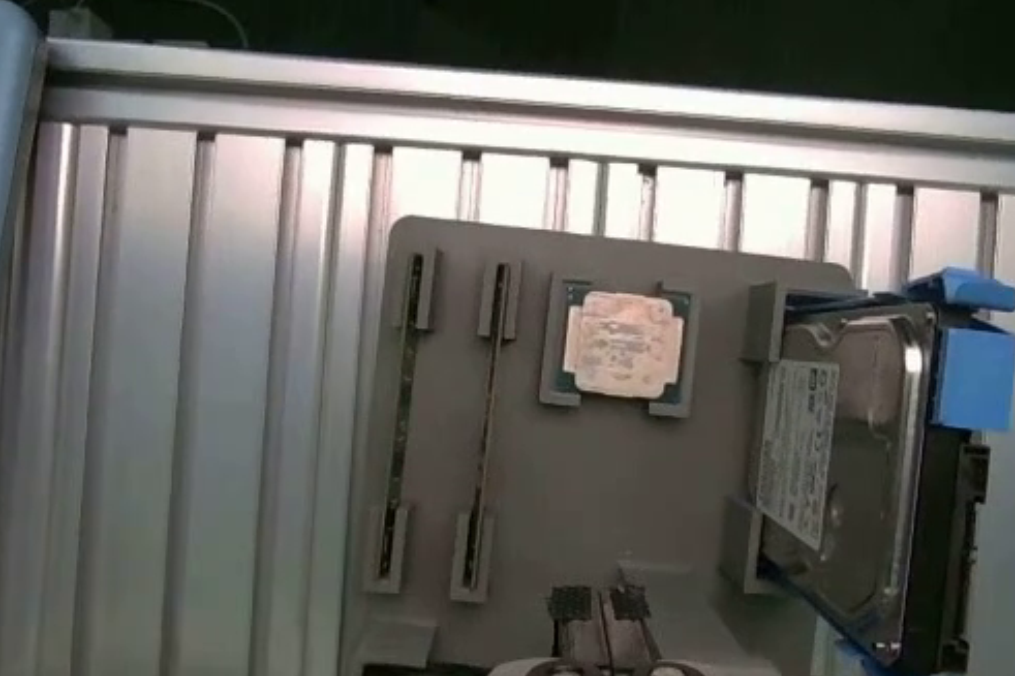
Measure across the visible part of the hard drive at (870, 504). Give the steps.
Physical size ~ 10.3 cm
Endpoints: (870, 306), (870, 654)
Apparent size = 654 - 306 = 348 px
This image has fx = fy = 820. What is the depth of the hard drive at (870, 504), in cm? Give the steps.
Depth = focal length * physical size / apparent size = 820 * 10.3 / 348 = 24.3 cm
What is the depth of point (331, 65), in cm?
36.6
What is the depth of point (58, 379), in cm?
36.1
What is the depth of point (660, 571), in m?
0.356
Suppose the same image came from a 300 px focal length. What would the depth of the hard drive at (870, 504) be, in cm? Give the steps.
Depth = focal length * physical size / apparent size = 300 * 10.3 / 348 = 8.9 cm
